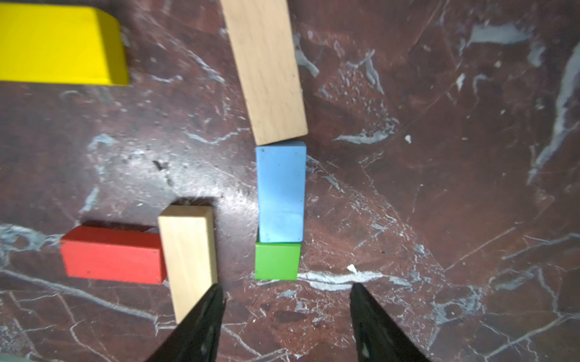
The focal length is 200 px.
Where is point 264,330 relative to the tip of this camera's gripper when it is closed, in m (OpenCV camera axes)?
(-0.020, 0.079, 0.089)

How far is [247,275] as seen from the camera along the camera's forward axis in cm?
16.3

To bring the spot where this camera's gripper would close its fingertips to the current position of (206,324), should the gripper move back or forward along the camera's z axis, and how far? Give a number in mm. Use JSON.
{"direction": "back", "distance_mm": 19}

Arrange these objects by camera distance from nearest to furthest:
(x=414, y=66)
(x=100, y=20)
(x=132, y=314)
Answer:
1. (x=100, y=20)
2. (x=414, y=66)
3. (x=132, y=314)

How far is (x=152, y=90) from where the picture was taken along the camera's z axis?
11.5 cm

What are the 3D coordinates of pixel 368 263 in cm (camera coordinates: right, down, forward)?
(6.7, 6.4, 16.4)

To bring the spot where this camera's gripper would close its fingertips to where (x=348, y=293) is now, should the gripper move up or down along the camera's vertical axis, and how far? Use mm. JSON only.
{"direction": "down", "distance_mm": 42}

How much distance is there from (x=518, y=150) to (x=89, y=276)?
30.4cm

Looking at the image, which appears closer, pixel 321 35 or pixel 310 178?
pixel 321 35

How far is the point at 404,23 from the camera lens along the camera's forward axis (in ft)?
0.361

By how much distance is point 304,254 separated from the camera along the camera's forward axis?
0.519ft

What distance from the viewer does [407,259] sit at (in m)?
0.165

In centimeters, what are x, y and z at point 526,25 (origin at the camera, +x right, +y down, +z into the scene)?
(13.4, -7.9, 11.3)

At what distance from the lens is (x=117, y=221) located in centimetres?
14.3

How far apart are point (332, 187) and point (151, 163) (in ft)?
0.390

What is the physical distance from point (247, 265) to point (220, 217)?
0.145 feet

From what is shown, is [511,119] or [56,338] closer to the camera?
[511,119]

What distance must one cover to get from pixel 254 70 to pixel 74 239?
151 millimetres

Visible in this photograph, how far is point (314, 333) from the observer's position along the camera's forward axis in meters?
0.189

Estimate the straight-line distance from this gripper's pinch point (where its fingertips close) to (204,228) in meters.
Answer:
0.066

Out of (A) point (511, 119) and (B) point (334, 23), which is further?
(A) point (511, 119)

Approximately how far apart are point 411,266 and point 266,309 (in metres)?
0.126

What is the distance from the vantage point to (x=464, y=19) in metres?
0.111

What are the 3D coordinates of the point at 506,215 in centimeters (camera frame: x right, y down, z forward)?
(16.9, 2.7, 15.5)

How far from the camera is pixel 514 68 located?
12.0 cm

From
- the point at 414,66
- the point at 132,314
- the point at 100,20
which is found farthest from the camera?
the point at 132,314

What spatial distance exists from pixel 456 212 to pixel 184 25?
21.0 cm
